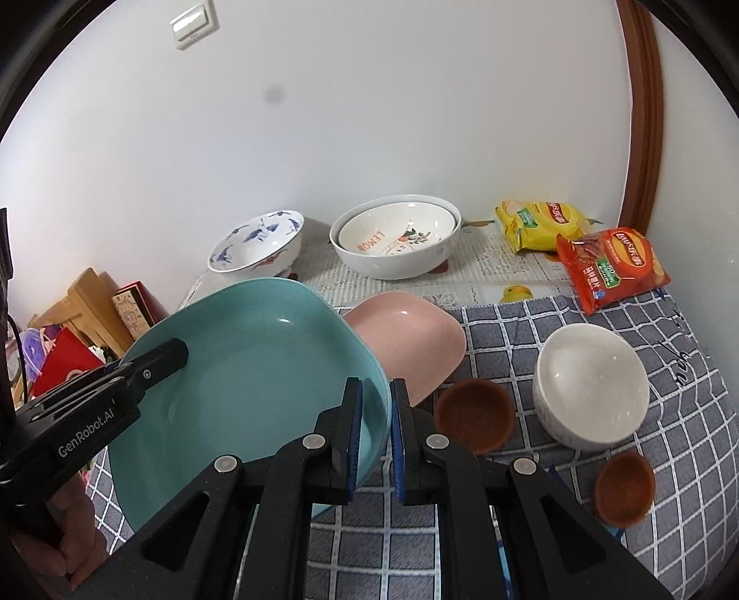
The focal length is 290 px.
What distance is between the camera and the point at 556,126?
35.1 cm

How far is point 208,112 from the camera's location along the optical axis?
0.359 metres

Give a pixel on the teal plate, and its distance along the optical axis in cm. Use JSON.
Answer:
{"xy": [240, 369], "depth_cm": 15.2}

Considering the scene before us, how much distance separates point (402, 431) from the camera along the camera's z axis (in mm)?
80

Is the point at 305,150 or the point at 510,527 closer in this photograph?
the point at 510,527

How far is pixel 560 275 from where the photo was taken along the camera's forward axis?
1.168 feet

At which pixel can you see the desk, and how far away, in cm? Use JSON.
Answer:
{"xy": [556, 460], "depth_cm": 19.1}

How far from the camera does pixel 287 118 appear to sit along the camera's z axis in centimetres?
38.5

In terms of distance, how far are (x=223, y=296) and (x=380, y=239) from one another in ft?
1.157

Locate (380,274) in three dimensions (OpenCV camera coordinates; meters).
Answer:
(0.008, -0.054, 0.376)

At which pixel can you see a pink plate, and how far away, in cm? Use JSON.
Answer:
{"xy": [415, 337], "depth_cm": 31.9}

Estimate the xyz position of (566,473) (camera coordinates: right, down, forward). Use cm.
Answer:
(17.1, 14.1, 18.1)

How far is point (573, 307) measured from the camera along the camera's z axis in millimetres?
298

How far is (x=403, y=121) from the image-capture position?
0.389 metres

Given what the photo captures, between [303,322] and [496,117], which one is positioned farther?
[496,117]

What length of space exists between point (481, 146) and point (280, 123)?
350 millimetres

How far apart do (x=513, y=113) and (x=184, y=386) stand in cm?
56.8

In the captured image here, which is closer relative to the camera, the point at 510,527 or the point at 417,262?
the point at 510,527

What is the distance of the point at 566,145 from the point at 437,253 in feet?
1.212

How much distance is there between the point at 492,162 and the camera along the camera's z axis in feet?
1.384
